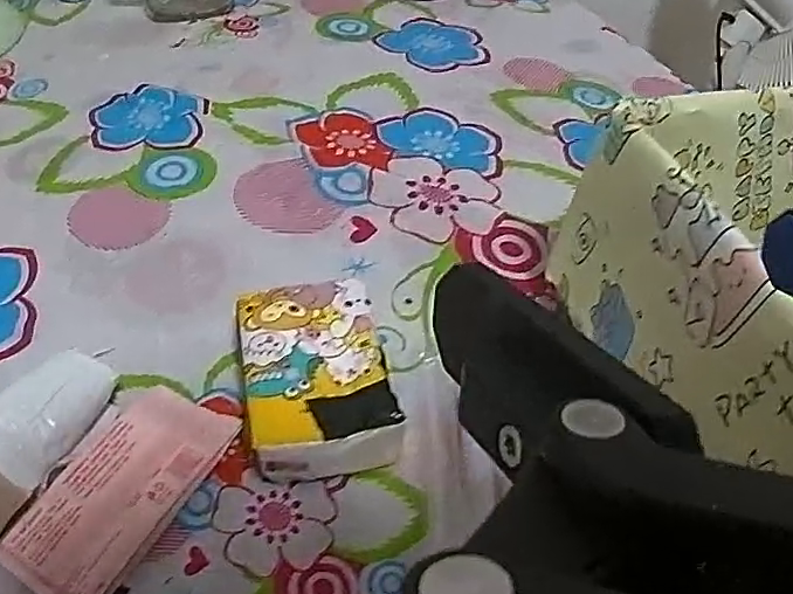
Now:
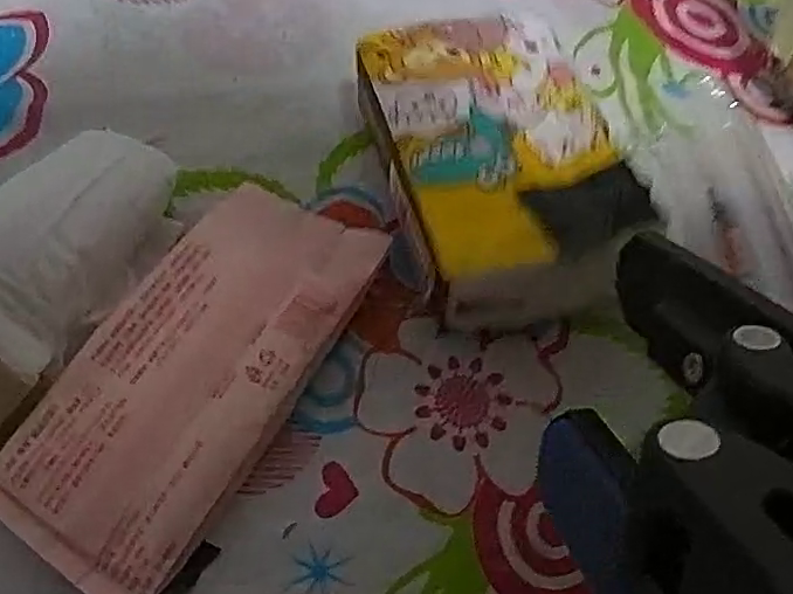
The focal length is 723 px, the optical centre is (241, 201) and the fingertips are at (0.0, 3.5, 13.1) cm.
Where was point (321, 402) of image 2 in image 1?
[192, 513]
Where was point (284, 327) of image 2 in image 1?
[171, 471]
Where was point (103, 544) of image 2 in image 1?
[64, 581]
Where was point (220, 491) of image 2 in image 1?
[129, 557]
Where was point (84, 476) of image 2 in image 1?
[56, 546]
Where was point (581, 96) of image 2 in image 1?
[372, 337]
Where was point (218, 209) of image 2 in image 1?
[141, 401]
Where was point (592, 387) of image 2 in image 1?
[359, 511]
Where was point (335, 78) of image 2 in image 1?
[224, 315]
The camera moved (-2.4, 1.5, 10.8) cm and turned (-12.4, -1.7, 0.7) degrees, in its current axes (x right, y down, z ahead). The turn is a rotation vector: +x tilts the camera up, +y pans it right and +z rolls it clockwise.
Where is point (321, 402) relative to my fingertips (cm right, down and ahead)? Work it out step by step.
Same point in image 1: (192, 513)
Lens distortion: too large to triangulate
Estimated depth ≈ 13.5 cm
Right of the camera = (x - centre x) * depth / focal length = (321 - 241) * 13.5 / 723 = 1.5 cm
Down from the camera = (y - centre y) * depth / focal length = (402 - 201) * 13.5 / 723 = 3.8 cm
From the fingertips = (right, down, depth) - fingertips = (1.5, 3.8, 13.5) - (0.0, 3.5, 13.1) = (1.5, 0.3, 0.4) cm
Would the fingertips close on that exact spot? yes
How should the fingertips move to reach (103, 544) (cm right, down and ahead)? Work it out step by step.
Same point in image 1: (64, 581)
Lens distortion: too large to triangulate
Estimated depth ≈ 11.2 cm
Right of the camera ≈ -2.4 cm
Down from the camera ≈ 5.9 cm
From the fingertips = (right, down, depth) - fingertips = (-2.4, 5.9, 11.2) - (0.0, 3.5, 13.1) = (-2.4, 2.4, -1.9) cm
Would the fingertips close on that exact spot? no
